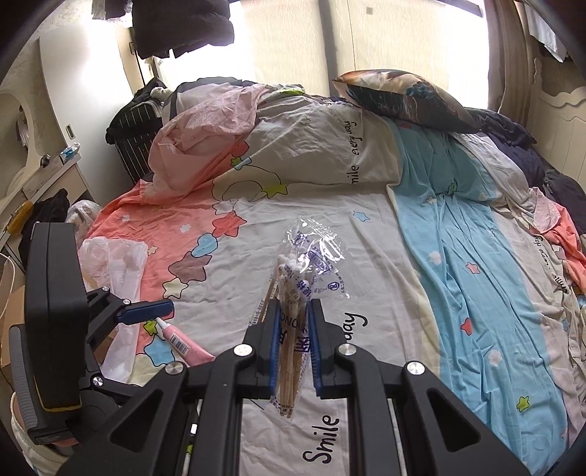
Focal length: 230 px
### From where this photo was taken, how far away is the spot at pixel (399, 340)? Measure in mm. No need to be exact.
About 262 mm from the camera.

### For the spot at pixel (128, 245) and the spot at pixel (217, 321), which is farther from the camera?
The spot at pixel (128, 245) is deeper.

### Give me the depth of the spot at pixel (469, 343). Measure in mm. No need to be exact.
Looks like 224 mm.

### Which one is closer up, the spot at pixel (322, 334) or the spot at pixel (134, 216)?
Closer: the spot at pixel (322, 334)

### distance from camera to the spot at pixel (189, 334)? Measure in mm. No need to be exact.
The spot at pixel (189, 334) sits about 301 mm away.

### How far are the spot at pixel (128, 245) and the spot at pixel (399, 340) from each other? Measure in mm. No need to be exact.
roughly 604 mm

